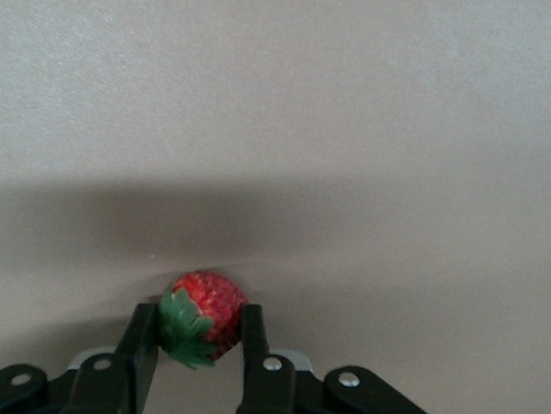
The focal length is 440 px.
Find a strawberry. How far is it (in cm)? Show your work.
Position in the image: (200, 307)
Edges: (166, 351), (234, 284)
Apparent span = sqrt((234 - 166)^2 + (351 - 284)^2) = 95 px
Real span ≈ 3.2 cm
Distance = focal length * real span / apparent span = 440 * 3.2 / 95 = 14.8 cm
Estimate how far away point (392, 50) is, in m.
0.18
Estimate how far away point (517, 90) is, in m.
0.20
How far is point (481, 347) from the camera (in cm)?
19.8
